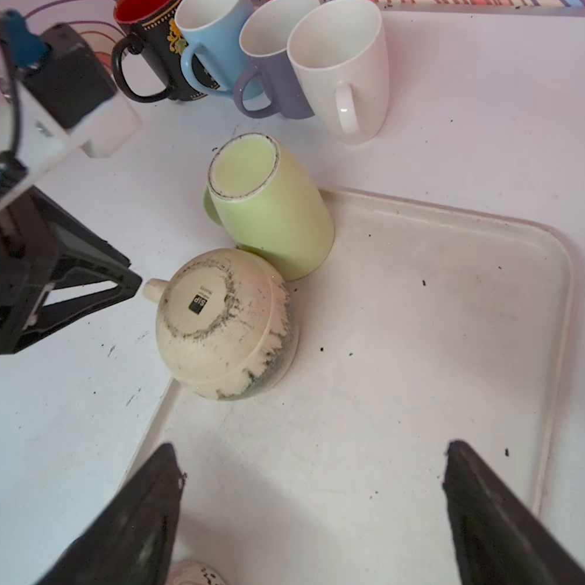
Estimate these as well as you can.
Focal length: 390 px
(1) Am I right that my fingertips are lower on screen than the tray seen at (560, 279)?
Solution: Yes.
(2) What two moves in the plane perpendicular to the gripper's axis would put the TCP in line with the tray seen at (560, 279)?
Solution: The gripper should go 18.3 centimetres to the right and 5.9 centimetres down.
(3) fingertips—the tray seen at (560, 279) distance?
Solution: That's about 25.8 centimetres.
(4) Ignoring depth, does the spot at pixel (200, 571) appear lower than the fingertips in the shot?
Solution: Yes.
